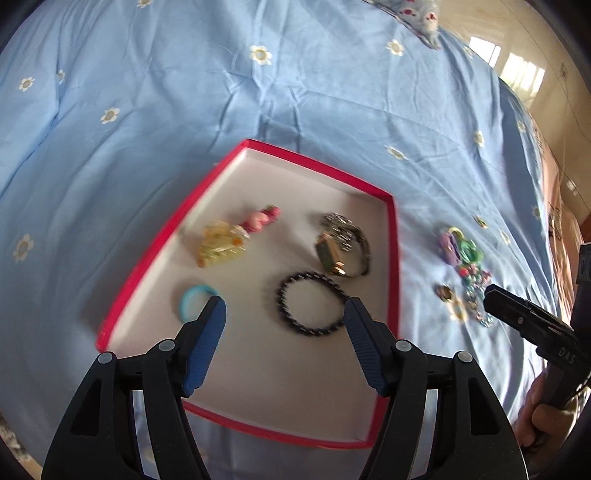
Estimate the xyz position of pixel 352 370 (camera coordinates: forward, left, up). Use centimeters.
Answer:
(16.0, -5.5, -10.4)

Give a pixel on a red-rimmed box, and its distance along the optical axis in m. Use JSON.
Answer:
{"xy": [392, 259], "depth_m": 0.220}

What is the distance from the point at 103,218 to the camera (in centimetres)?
19.9

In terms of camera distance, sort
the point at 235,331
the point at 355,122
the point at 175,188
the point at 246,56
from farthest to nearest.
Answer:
the point at 355,122 > the point at 246,56 > the point at 175,188 > the point at 235,331

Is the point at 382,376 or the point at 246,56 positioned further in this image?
the point at 246,56

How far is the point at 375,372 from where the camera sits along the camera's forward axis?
0.068 meters

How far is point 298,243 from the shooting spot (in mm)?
227

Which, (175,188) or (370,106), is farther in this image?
(370,106)

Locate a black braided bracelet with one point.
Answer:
(312, 305)

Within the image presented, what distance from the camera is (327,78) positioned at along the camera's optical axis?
1.221 feet

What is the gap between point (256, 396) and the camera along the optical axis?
0.449 ft

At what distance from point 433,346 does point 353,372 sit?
95 millimetres

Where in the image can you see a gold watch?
(342,247)

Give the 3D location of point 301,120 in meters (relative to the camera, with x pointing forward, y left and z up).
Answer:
(0.375, -0.030, 0.224)

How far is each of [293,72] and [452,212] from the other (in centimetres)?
39.3

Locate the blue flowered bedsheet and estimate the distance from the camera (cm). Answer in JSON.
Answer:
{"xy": [185, 92], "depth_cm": 33.4}

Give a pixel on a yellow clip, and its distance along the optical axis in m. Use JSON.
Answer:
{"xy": [222, 247], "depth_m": 0.179}

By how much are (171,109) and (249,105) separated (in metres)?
0.150

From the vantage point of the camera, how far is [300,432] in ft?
0.408

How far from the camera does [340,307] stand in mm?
194

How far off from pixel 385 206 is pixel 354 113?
0.796ft

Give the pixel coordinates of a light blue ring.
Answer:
(192, 301)

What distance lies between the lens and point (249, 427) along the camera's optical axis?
10.9cm
